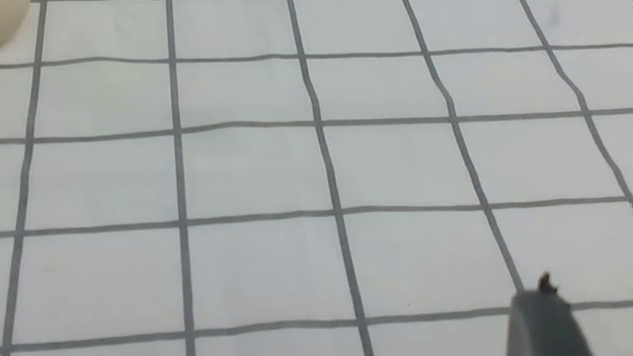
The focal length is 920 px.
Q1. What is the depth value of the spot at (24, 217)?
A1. About 27.5 centimeters

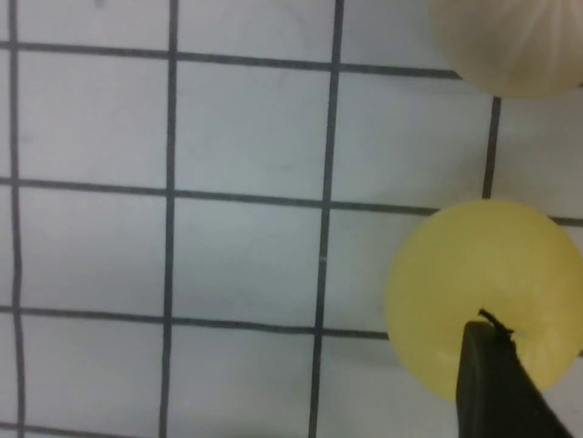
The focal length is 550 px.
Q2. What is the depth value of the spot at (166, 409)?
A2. About 17.9 centimeters

